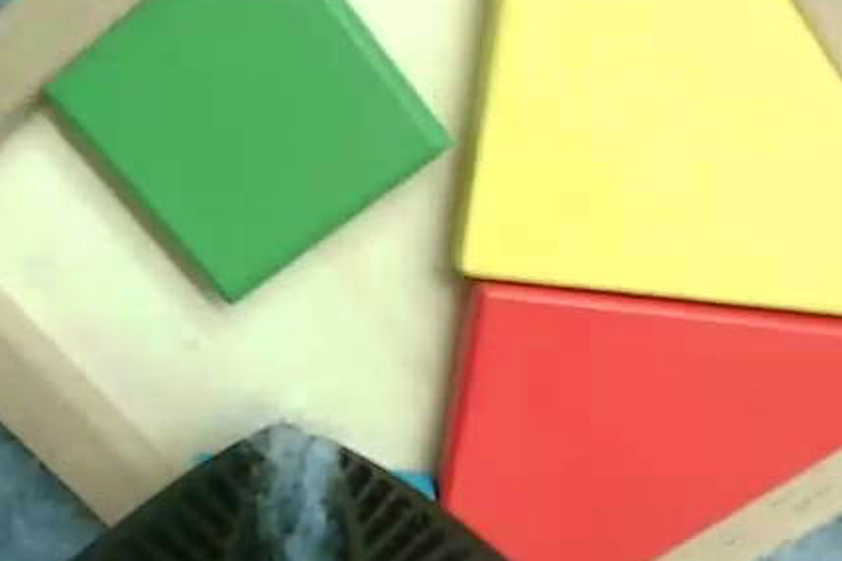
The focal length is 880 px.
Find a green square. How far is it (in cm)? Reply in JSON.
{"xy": [248, 109], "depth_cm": 10.6}
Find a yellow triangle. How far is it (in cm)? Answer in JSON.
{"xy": [677, 148], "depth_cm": 10.7}
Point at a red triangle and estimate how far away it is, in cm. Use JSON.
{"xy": [620, 424], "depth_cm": 12.0}
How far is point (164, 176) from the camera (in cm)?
10.9
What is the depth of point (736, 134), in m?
0.107
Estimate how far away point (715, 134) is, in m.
0.107
